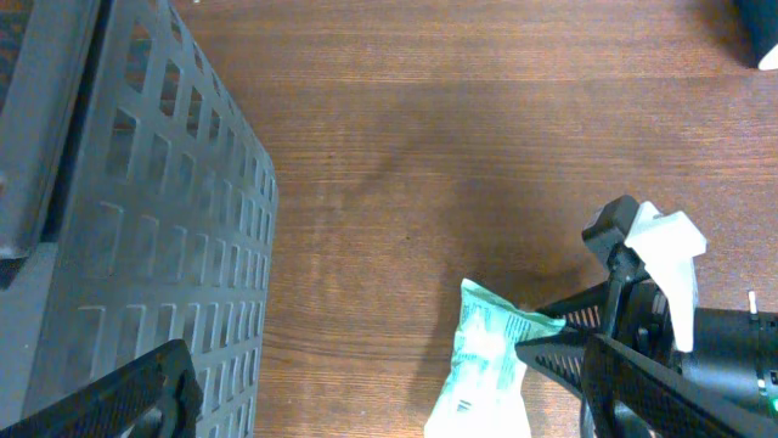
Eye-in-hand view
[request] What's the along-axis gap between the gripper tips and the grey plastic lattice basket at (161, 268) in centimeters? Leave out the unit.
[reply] 7.6
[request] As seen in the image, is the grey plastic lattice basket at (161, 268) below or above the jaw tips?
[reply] above
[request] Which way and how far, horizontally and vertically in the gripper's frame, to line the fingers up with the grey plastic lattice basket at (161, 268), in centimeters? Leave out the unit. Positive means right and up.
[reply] (-10.1, -2.4)
